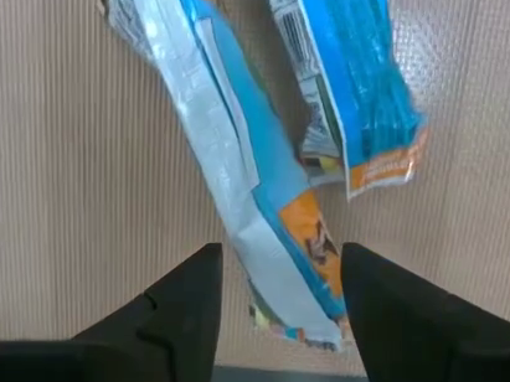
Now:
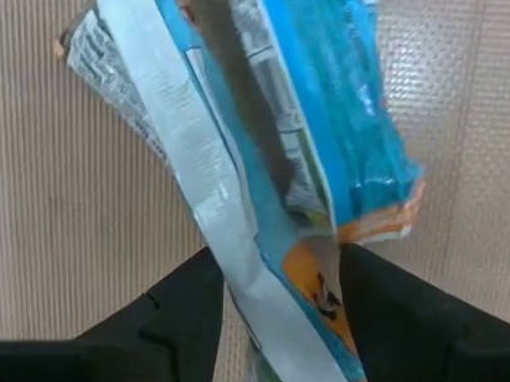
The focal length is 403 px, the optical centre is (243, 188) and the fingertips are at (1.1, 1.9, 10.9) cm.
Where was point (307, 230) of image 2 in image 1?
[317, 177]
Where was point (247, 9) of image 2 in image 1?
out of view
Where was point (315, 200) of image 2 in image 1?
[330, 142]
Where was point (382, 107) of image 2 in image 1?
[392, 53]
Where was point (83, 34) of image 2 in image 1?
out of view
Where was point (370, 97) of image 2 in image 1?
[381, 44]
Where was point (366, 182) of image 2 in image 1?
[376, 125]
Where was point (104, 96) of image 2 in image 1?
[140, 55]
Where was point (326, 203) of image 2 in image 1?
[340, 145]
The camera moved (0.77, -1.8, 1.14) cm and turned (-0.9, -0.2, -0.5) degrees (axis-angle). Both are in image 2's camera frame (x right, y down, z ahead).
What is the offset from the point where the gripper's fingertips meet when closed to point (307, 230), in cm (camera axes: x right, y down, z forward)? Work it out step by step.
Same point in image 1: (317, 177)
Lens distortion: small
With the camera's turn undone = (317, 177) rotated by (0.9, 0.2, 0.5) degrees = (319, 171)
Parallax in y = 171 - 230 = -59 px
Pixels from centre = 171 - 188 = -17 px
Depth = (focal length × move down - pixels from centre × move ahead) / parallax = (403 × (-1.8) - (-17) × 1.14) / (-59) = (-725.4 - (-19.38)) / (-59) = -706.02 / (-59) = 12.0 cm
Right of the camera = (x - centre x) × depth / focal length = (307 - 243) × 12.0 / 403 = 1.9 cm
Down from the camera = (y - centre y) × depth / focal length = (230 - 188) × 12.0 / 403 = 1.3 cm
From the fingertips = (right, down, depth) - fingertips = (1.9, 1.3, 12.0) - (1.1, 1.9, 10.9) = (0.8, -0.6, 1.1) cm
Is that point where the fingertips would close? maybe
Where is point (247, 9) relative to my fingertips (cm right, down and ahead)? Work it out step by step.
Same point in image 1: out of view, so can't triangulate
Depth ≈ 9.3 cm
Right of the camera = (x - centre x) × depth / focal length = (247 - 243) × 9.3 / 403 = 0.1 cm
Down from the camera = (y - centre y) × depth / focal length = (9 - 188) × 9.3 / 403 = -4.1 cm
From the fingertips = (right, down, depth) - fingertips = (0.1, -4.1, 9.3) - (1.1, 1.9, 10.9) = (-1.0, -6.0, -1.6) cm
Is that point where the fingertips would close? no
